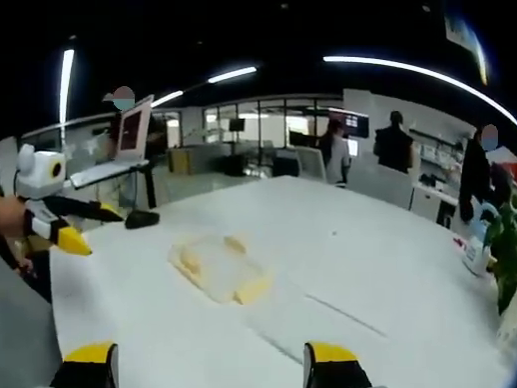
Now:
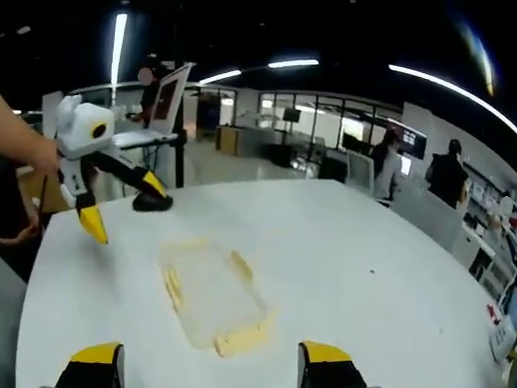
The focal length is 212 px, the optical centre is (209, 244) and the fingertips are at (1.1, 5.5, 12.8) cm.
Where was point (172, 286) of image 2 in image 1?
[187, 267]
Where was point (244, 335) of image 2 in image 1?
[255, 286]
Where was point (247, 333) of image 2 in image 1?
[256, 285]
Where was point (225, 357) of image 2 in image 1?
[244, 304]
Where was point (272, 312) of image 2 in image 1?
[271, 271]
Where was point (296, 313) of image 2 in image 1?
[288, 268]
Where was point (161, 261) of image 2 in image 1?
[169, 258]
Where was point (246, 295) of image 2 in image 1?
[245, 264]
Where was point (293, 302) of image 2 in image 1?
[283, 262]
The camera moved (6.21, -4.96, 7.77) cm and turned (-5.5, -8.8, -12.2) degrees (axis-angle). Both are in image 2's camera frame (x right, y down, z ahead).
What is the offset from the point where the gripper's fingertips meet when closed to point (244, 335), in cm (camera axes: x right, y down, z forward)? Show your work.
Match in image 1: (255, 286)
Lens distortion: too large to triangulate
Depth by eye: about 22.0 cm
Right of the camera: about 3.8 cm
Down from the camera: about 10.1 cm
Offset = (right, down, depth) - fingertips = (3.8, 10.1, 22.0) - (1.1, 5.5, 12.8) = (2.7, 4.6, 9.2) cm
Is that point where the fingertips would close? no
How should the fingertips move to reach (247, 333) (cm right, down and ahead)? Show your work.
Match in image 1: (256, 285)
Lens distortion: too large to triangulate
Depth by eye: about 22.3 cm
Right of the camera: about 4.2 cm
Down from the camera: about 10.1 cm
Offset = (right, down, depth) - fingertips = (4.2, 10.1, 22.3) - (1.1, 5.5, 12.8) = (3.1, 4.6, 9.5) cm
Is that point where the fingertips would close? no
